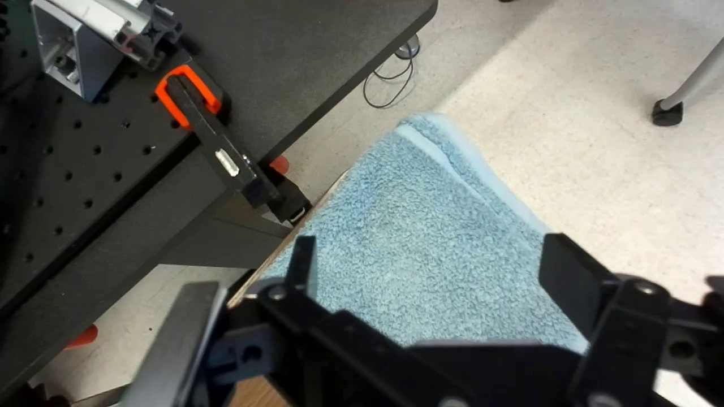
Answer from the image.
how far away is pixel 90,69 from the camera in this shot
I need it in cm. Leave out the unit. 26.7
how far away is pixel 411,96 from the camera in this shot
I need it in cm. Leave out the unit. 100.2
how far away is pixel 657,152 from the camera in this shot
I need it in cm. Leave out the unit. 90.1
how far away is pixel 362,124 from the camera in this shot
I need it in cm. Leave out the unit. 100.9
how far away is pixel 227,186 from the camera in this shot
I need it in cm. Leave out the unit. 27.2
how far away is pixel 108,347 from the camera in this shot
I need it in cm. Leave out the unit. 100.1
